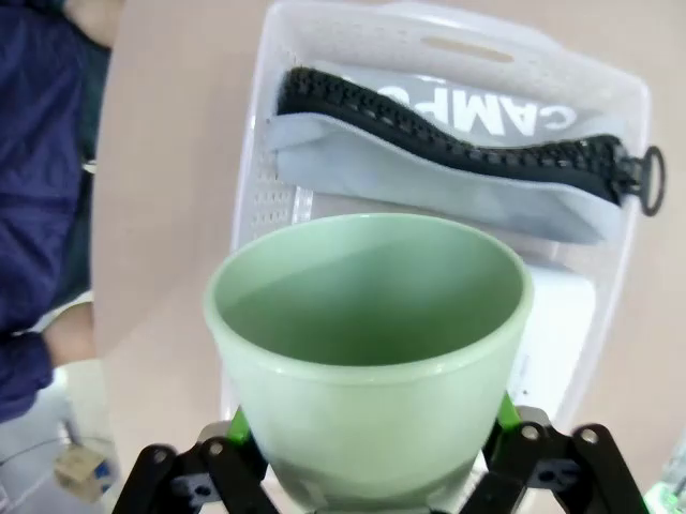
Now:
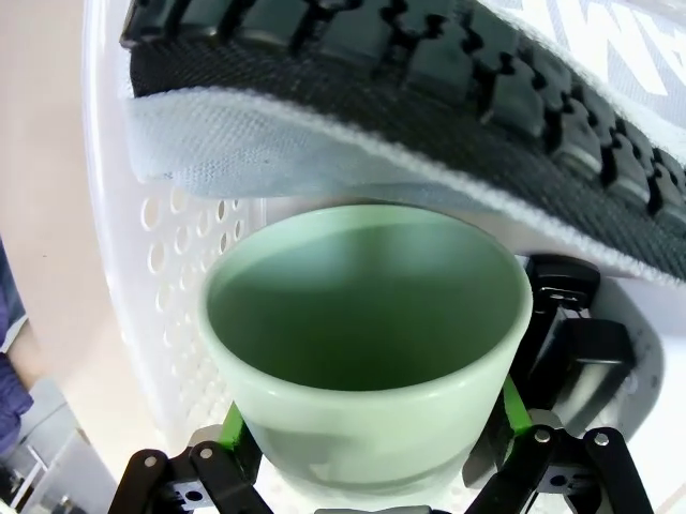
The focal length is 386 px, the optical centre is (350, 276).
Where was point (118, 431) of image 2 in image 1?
[142, 398]
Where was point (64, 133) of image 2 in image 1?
[169, 155]
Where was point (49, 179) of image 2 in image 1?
[149, 184]
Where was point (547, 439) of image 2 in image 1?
on the gripper
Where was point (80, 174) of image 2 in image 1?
[175, 183]
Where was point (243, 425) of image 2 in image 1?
on the gripper
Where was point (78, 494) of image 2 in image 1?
out of view
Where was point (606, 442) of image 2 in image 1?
on the gripper
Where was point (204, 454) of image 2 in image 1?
on the gripper
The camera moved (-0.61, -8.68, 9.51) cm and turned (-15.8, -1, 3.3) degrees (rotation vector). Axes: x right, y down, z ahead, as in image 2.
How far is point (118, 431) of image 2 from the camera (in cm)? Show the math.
In image 1: (142, 398)
Lens distortion: too large to triangulate
Depth: about 25.1 cm
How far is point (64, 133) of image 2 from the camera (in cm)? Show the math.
In image 1: (169, 155)
Lens distortion: too large to triangulate
Depth: about 14.2 cm
